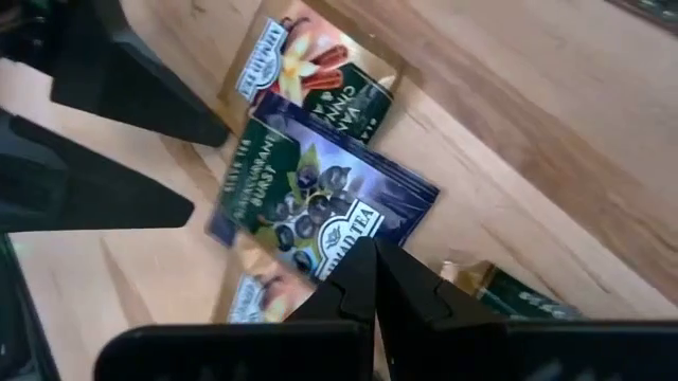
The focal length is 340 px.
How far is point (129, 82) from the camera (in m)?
0.143
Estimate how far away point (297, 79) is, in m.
0.132
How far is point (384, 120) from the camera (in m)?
0.116
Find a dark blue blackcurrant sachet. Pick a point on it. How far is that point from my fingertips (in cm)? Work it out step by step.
Where the fingertips would meet: at (378, 250), depth ~ 10.9 cm
Dark blue blackcurrant sachet: at (316, 194), depth ~ 12.4 cm
Ahead = object depth - fingertip depth = 12.4 - 10.9 = 1.5 cm
Right of the fingertips ~ -2.1 cm
Down from the fingertips ~ -1.8 cm
Total distance = sqrt(ahead**2 + right**2 + down**2) = sqrt(1.5**2 + (-2.1)**2 + (-1.8)**2) = 3.1 cm
